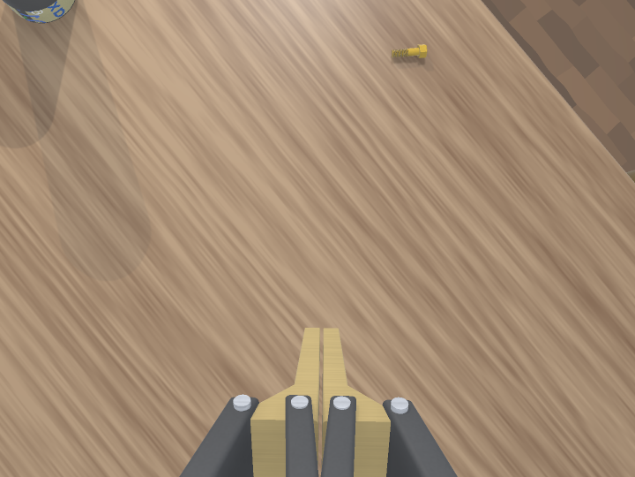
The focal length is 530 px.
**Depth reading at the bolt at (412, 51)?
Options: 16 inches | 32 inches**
16 inches

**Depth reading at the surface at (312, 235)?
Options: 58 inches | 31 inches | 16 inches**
16 inches

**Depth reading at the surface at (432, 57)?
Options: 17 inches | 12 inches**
17 inches

